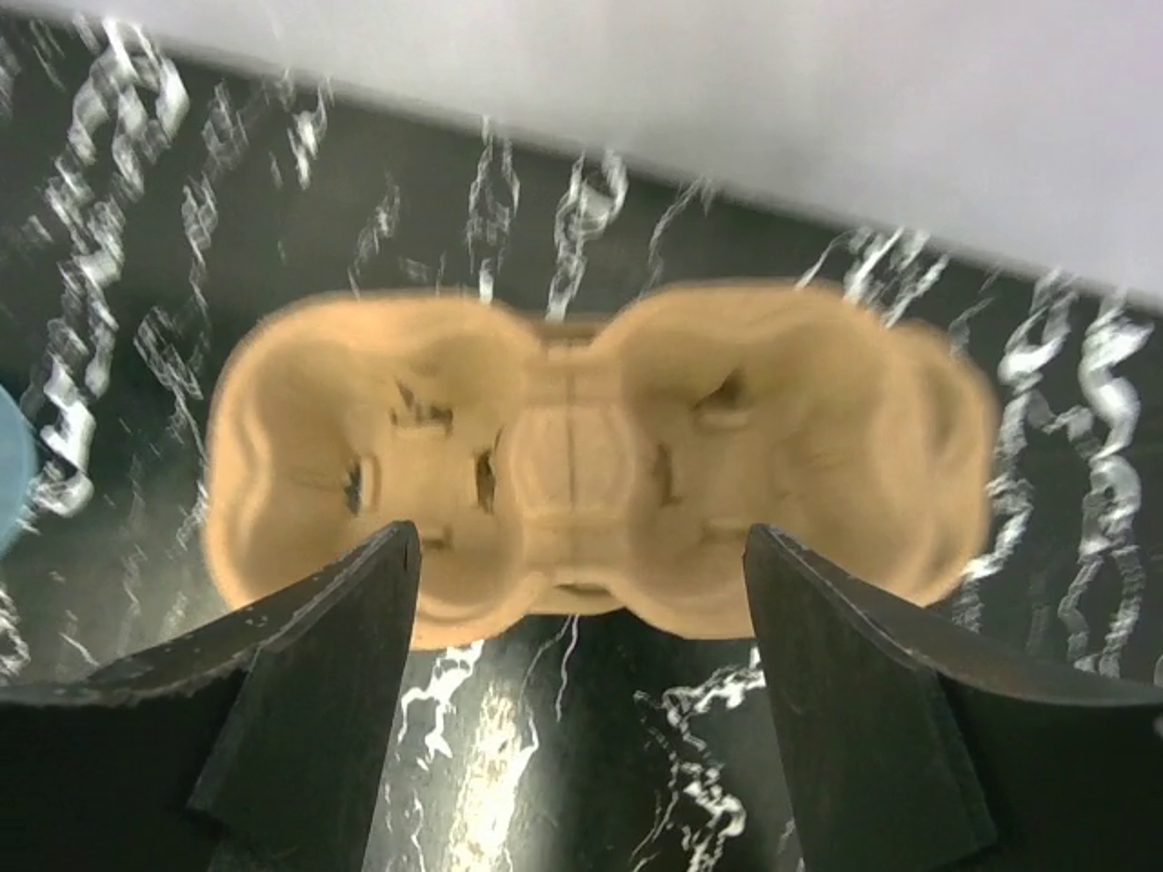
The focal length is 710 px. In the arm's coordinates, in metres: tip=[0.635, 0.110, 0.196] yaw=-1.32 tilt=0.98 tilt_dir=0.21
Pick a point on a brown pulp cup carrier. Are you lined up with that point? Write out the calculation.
Brown pulp cup carrier: pixel (584, 467)
Going straight down, the gripper lands at: (571, 532)
Error right in the image: about 0.004 m
Error up in the image: about 0.019 m
Image right, in the arm's axes = (cos(yaw), sin(yaw)) = (cos(-1.32), sin(-1.32)) = (0.248, -0.969)
Image up, in the arm's axes = (-sin(yaw), cos(yaw)) = (0.969, 0.248)
Move = error right * image right + error up * image up = 0.004 * (0.248, -0.969) + 0.019 * (0.969, 0.248) = (0.019, 0.001) m
Goal = tip + move = (0.635, 0.110) + (0.019, 0.001) = (0.654, 0.111) m
Distance to move = sqrt(0.019^2 + 0.001^2) = 0.019 m
Lined up (within 0.02 m)? 0.019 < 0.02, so yes
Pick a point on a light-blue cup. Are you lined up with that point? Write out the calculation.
Light-blue cup: pixel (19, 453)
Going straight down, the gripper lands at: (571, 532)
Error right in the image: about -0.233 m
Error up in the image: about 0.033 m
Image right, in the arm's axes = (cos(yaw), sin(yaw)) = (cos(-1.32), sin(-1.32)) = (0.248, -0.969)
Image up, in the arm's axes = (-sin(yaw), cos(yaw)) = (0.969, 0.248)
Move = error right * image right + error up * image up = -0.233 * (0.248, -0.969) + 0.033 * (0.969, 0.248) = (-0.026, 0.234) m
Goal = tip + move = (0.635, 0.110) + (-0.026, 0.234) = (0.609, 0.344) m
Distance to move = sqrt((-0.026)^2 + 0.234^2) = 0.235 m
Lined up (within 0.02 m)? 0.235 >= 0.02, so no
